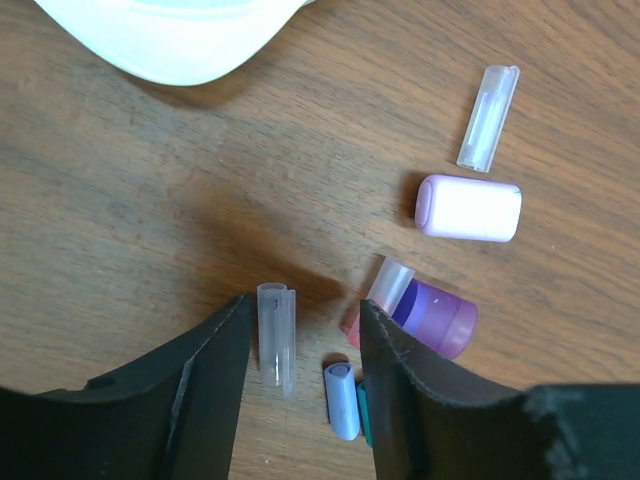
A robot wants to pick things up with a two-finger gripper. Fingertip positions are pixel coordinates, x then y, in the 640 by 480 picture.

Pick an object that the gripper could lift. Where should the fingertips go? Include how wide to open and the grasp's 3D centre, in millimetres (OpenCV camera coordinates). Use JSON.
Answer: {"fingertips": [[447, 260], [465, 149]], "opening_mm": 46, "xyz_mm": [54, -15, 161]}

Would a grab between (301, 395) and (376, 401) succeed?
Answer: Yes

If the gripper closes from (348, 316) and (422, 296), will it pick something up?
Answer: No

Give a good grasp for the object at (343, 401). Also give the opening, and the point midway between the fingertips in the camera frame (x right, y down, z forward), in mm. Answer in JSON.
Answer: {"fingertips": [[335, 332], [346, 457]], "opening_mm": 62, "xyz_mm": [6, 67, 169]}

